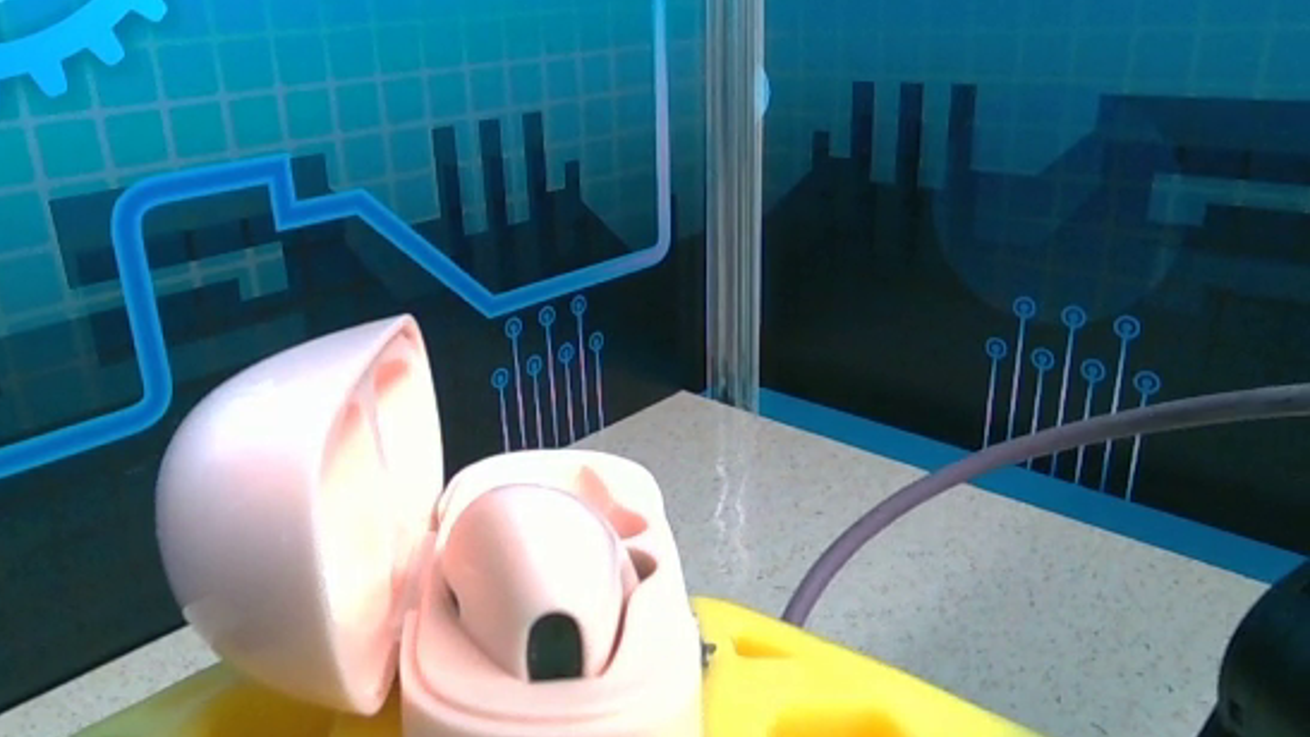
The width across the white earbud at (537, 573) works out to 1.3 centimeters.
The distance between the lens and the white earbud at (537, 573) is 6.0 centimeters.
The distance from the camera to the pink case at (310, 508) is 5.6 centimeters.
